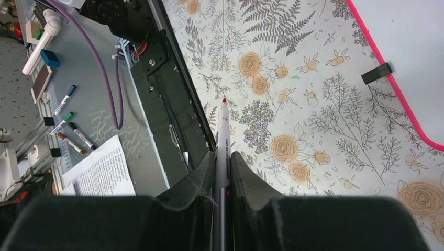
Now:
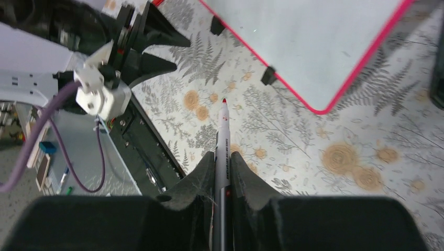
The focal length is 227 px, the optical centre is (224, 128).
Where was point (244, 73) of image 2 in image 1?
[334, 56]
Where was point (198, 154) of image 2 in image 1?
[240, 131]
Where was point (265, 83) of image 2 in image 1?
[365, 81]
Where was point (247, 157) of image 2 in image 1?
[303, 155]
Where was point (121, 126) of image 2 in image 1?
[149, 66]
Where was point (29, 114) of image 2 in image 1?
[31, 10]
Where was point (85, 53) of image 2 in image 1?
out of view
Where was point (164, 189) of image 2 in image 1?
[185, 154]
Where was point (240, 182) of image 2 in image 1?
on the gripper
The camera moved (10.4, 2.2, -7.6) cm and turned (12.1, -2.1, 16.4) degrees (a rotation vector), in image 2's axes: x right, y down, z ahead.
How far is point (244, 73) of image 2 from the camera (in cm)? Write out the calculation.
In image 1: (334, 56)
Lens distortion: small
With the camera's turn undone = (334, 56) rotated by (-12.1, 2.1, -16.4) degrees = (320, 77)
Disparity in x = 320 - 244 = 76 px
Pixels from centre = 320 - 224 = 96 px
Depth = (focal length * move right - pixels from centre * move ahead) / disparity = (227 * 10.4 - 96 * (-7.6)) / 76 = (2360.8 - (-729.6)) / 76 = 3090.4 / 76 = 40.7 cm
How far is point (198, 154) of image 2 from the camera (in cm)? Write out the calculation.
In image 1: (240, 131)
Lens distortion: small
With the camera's turn undone = (240, 131) rotated by (-12.1, 2.1, -16.4) degrees = (256, 173)
Disparity in x = 256 - 198 = 58 px
Pixels from centre = 256 - 224 = 32 px
Depth = (focal length * move right - pixels from centre * move ahead) / disparity = (227 * 10.4 - 32 * (-7.6)) / 58 = (2360.8 - (-243.2)) / 58 = 2604 / 58 = 44.9 cm
